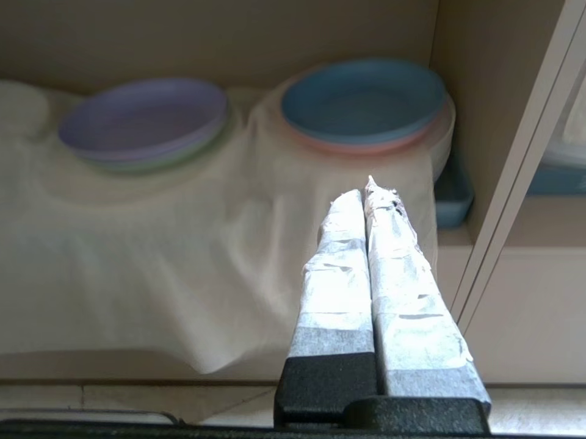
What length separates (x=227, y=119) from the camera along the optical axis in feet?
1.545

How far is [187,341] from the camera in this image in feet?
1.717

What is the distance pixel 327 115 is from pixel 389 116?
73 mm

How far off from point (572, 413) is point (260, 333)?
0.563 meters

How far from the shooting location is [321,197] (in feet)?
1.340

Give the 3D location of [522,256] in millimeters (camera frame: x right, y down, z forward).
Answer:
(253, 41, 408)

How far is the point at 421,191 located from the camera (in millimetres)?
399

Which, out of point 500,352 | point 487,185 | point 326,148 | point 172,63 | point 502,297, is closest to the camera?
point 487,185

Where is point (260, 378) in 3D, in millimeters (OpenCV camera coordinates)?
(-58, 294, 730)

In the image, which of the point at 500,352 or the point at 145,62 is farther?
the point at 145,62

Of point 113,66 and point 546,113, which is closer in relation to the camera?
point 546,113

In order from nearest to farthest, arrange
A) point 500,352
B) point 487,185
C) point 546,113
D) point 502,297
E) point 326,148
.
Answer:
1. point 546,113
2. point 487,185
3. point 326,148
4. point 502,297
5. point 500,352

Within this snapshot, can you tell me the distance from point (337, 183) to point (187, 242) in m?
0.165

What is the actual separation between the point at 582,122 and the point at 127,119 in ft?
1.763

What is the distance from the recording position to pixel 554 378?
1.997 feet

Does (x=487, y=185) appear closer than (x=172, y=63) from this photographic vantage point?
Yes

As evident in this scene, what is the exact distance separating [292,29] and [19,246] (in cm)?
44.8

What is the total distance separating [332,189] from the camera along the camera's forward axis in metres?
0.407

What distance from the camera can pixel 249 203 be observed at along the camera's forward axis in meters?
0.422

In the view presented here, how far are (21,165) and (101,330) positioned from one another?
232 mm

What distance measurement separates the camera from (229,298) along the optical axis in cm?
44.9

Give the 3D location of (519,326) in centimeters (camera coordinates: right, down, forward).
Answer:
(30.7, 14.5, 50.1)

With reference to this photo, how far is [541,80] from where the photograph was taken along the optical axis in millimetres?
279
